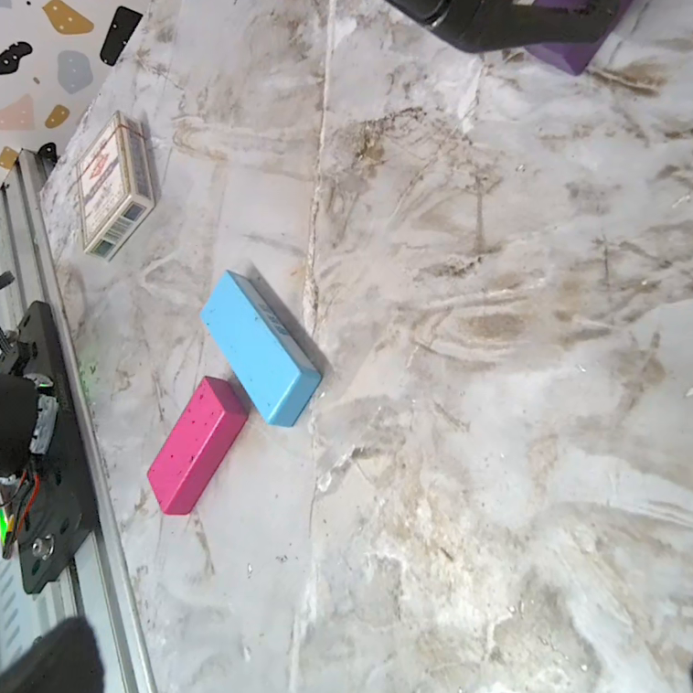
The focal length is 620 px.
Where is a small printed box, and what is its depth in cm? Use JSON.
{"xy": [118, 200], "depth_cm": 41.2}
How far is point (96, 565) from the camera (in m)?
0.351
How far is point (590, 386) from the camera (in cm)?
20.5
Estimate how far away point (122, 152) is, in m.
0.430
